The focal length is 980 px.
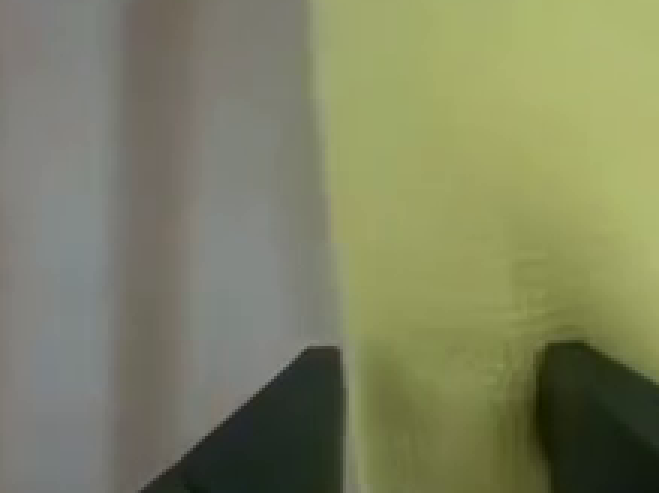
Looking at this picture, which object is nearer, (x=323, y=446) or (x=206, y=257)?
(x=323, y=446)

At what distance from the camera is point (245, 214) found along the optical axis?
133 mm

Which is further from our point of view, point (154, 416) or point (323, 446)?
point (154, 416)

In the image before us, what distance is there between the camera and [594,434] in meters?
0.091

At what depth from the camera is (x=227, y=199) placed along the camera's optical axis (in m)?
0.133

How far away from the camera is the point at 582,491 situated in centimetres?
9.4

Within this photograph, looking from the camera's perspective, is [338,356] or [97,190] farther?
[97,190]

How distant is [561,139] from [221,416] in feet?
0.182

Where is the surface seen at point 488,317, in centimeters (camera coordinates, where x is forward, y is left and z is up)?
(11.2, -1.8, -0.8)

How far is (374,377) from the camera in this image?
11.1 cm

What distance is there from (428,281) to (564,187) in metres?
0.020

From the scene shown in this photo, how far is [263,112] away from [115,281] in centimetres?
3.1

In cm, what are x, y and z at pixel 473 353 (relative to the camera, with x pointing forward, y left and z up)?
(11.1, -1.6, -1.2)

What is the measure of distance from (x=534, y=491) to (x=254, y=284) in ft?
0.149

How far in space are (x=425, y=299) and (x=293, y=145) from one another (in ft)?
0.112

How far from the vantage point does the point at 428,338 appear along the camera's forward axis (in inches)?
4.40

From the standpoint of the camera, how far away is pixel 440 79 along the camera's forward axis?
4.71 inches

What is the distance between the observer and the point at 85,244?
13.4 cm

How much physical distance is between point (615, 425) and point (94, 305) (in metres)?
0.073

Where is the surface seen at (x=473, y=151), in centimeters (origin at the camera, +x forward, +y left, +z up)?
(11.7, -1.7, 1.1)

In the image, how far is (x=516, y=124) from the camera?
11.9 centimetres
